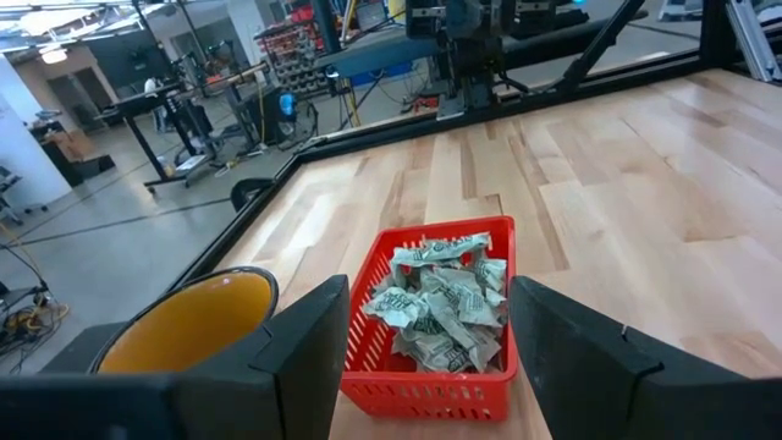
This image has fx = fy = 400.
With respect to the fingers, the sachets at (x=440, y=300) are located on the right.
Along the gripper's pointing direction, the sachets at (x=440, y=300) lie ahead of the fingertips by 4.7 in.
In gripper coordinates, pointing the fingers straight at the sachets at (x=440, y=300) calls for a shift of 0.7 in right and 2.9 in down.
